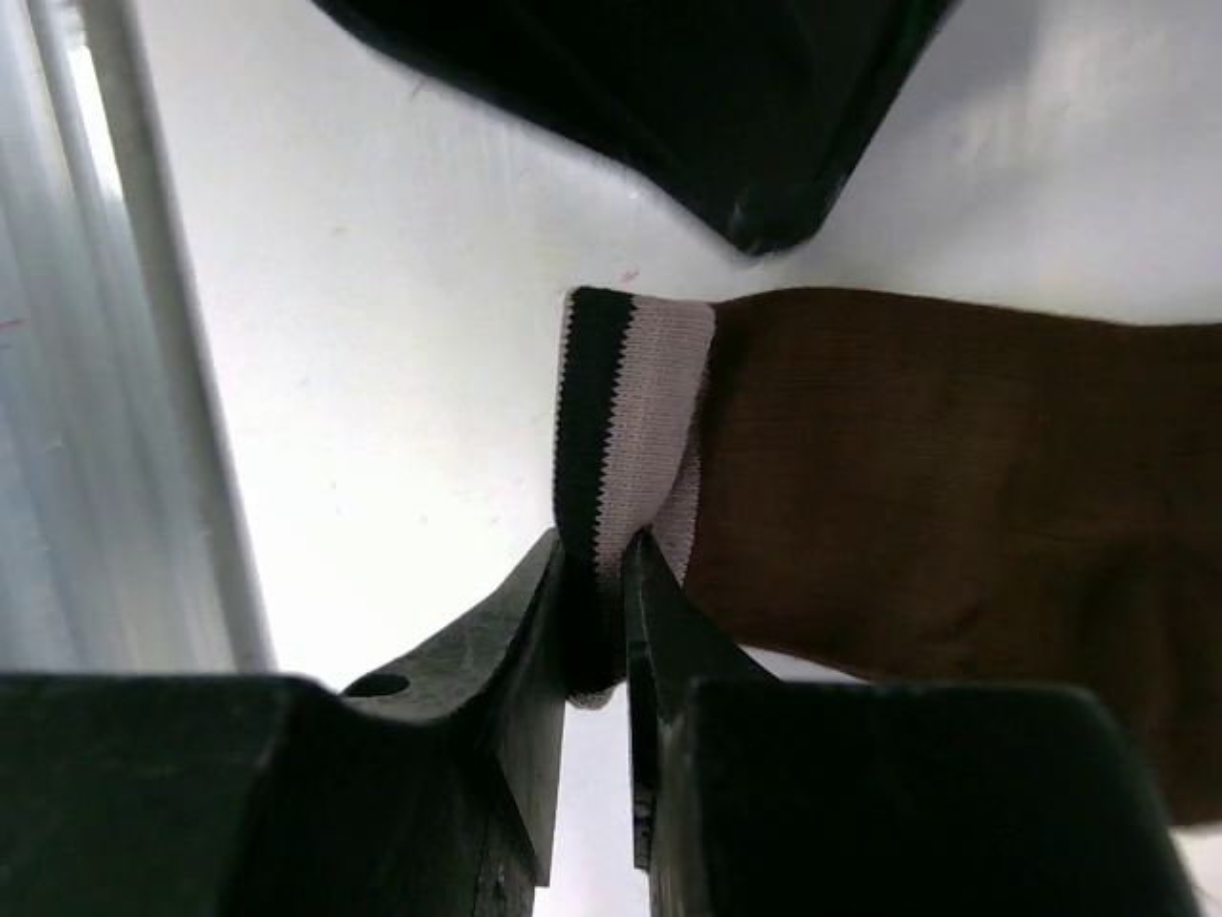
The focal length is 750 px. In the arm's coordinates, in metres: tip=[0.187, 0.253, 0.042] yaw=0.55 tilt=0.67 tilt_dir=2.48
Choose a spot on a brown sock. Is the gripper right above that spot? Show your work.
Brown sock: at (917, 461)
Going straight down, the gripper lands at: (641, 500)
Error right in the image ≈ 0.059 m
Error up in the image ≈ 0.016 m
Image right, in the arm's axes = (cos(yaw), sin(yaw)) = (cos(0.55), sin(0.55)) = (0.853, 0.523)
Image up, in the arm's axes = (-sin(yaw), cos(yaw)) = (-0.523, 0.853)
Move = error right × image right + error up × image up = 0.059 × (0.853, 0.523) + 0.016 × (-0.523, 0.853) = (0.042, 0.045) m
New position = tip + move = (0.187, 0.253) + (0.042, 0.045) = (0.229, 0.298) m
Distance to move = √(0.042² + 0.045²) = 0.062 m
Lined up (within 0.02 m)? 0.062 ≥ 0.02, so no
